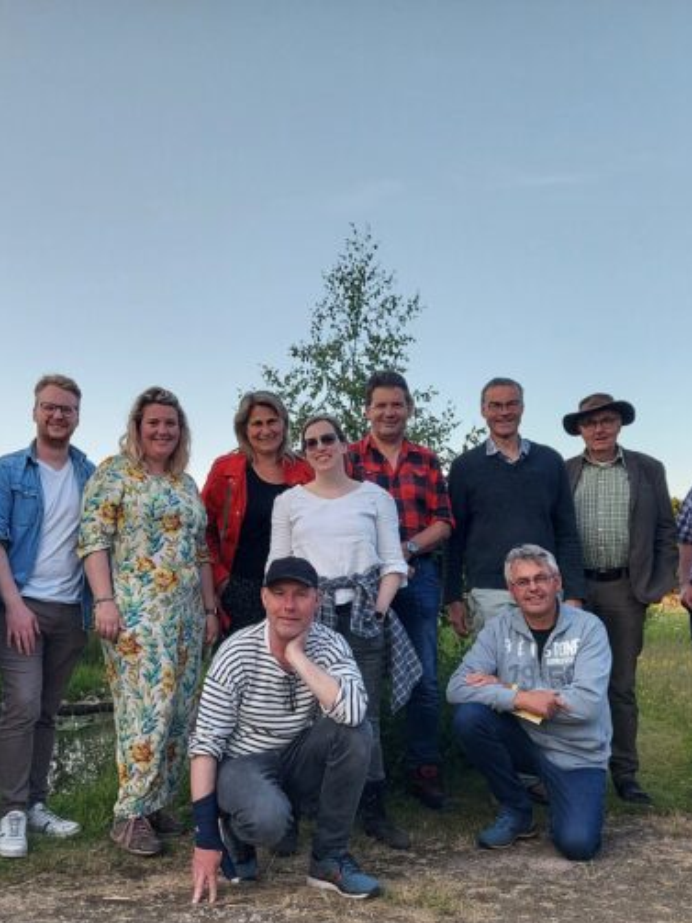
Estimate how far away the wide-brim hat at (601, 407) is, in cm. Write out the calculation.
Edges: (562, 422), (633, 406)
Physical size across the line of sight ≈ 32.4 cm
Size in pixels = √((633 − 562)² + (422 − 406)²) = 73 px
Focal length ≈ 1020 px
Distance from the camera = focal length × physical size ÷ size in pixels = 1020 × 32.4 ÷ 73 = 452.7 cm
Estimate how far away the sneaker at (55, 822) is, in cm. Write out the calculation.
Edges: (28, 809), (75, 836)
Physical size across the line of sight ≈ 21.3 cm
Size in pixels = √((75 − 28)² + (836 − 809)²) = 54 px
Distance from the camera = focal length × physical size ÷ size in pixels = 1020 × 21.3 ÷ 54 = 402.3 cm
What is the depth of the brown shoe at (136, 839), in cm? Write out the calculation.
Edges: (110, 838), (161, 838)
Physical size across the line of sight ≈ 19.2 cm
Size in pixels = 161 − 110 = 51 px
Distance from the camera = focal length × physical size ÷ size in pixels = 1020 × 19.2 ÷ 51 = 384.0 cm
